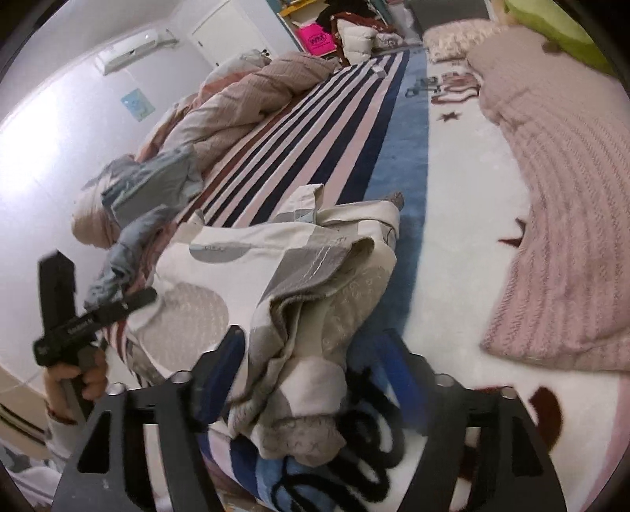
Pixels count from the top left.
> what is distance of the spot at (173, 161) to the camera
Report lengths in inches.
21.8 inches
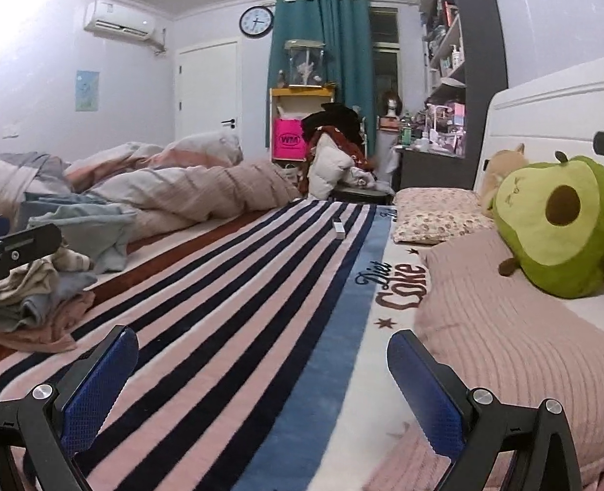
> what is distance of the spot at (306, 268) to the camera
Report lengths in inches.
28.7 inches
